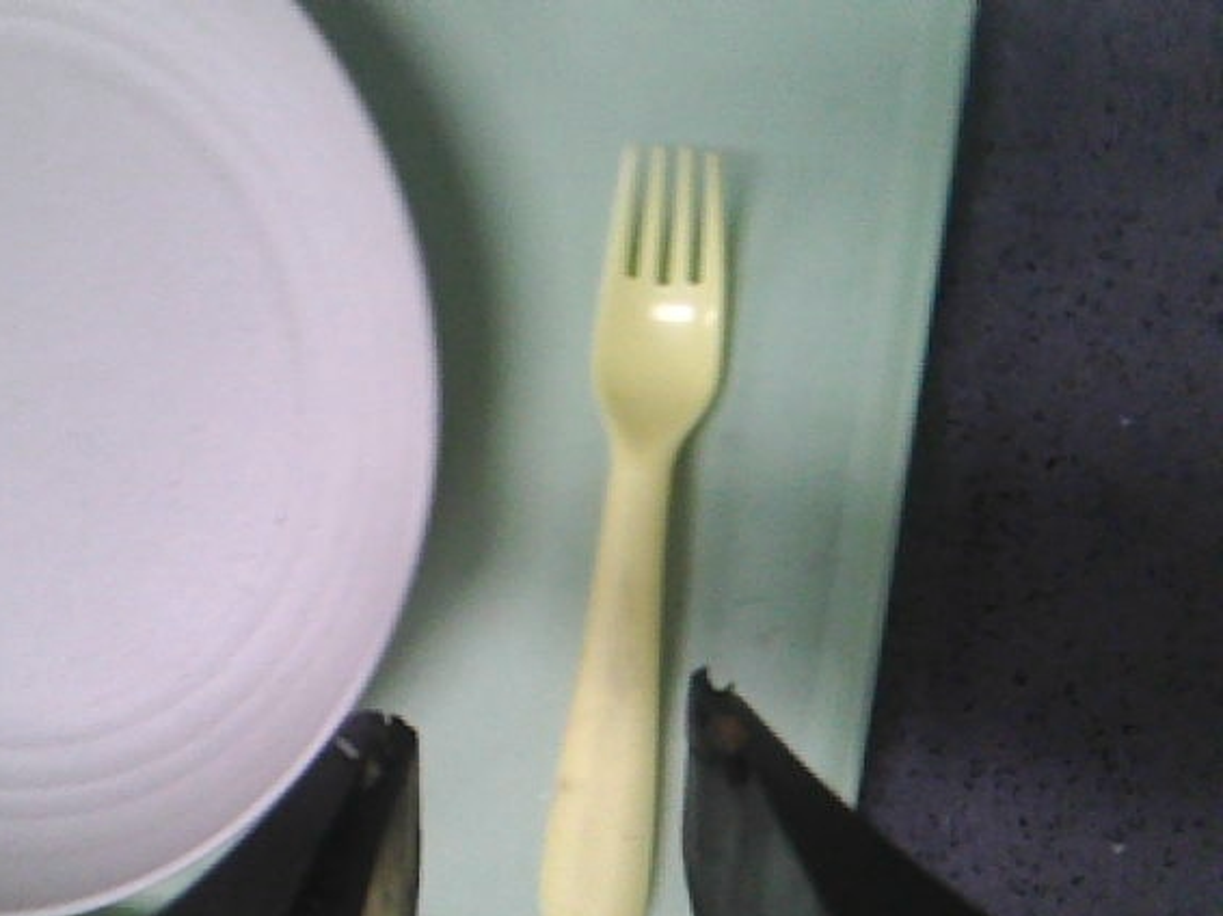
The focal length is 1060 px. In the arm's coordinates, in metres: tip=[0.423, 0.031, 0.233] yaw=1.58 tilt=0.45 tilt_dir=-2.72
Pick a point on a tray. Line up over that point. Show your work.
Tray: pixel (504, 102)
Going straight down, the gripper lands at: (647, 669)
Error right in the picture: about -0.027 m
Error up in the picture: about 0.122 m
Picture right, in the arm's axes = (cos(yaw), sin(yaw)) = (cos(1.58), sin(1.58)) = (-0.009, 1.000)
Picture up, in the arm's axes = (-sin(yaw), cos(yaw)) = (-1.000, -0.009)
Move = error right * picture right + error up * picture up = -0.027 * (-0.009, 1.000) + 0.122 * (-1.000, -0.009) = (-0.122, -0.028) m
Goal = tip + move = (0.423, 0.031) + (-0.122, -0.028) = (0.301, 0.003) m
Length of the move = sqrt((-0.122)^2 + (-0.028)^2) = 0.125 m
Lined up to begin with (within 0.02 m)? 0.125 >= 0.02, so no
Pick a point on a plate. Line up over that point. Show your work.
Plate: pixel (139, 361)
Going straight down, the gripper lands at: (647, 669)
Error right in the picture: about -0.115 m
Error up in the picture: about 0.071 m
Picture right, in the arm's axes = (cos(yaw), sin(yaw)) = (cos(1.58), sin(1.58)) = (-0.009, 1.000)
Picture up, in the arm's axes = (-sin(yaw), cos(yaw)) = (-1.000, -0.009)
Move = error right * picture right + error up * picture up = -0.115 * (-0.009, 1.000) + 0.071 * (-1.000, -0.009) = (-0.070, -0.116) m
Goal = tip + move = (0.423, 0.031) + (-0.070, -0.116) = (0.353, -0.085) m
Length of the move = sqrt((-0.070)^2 + (-0.116)^2) = 0.135 m
Lined up to begin with (within 0.02 m)? 0.135 >= 0.02, so no
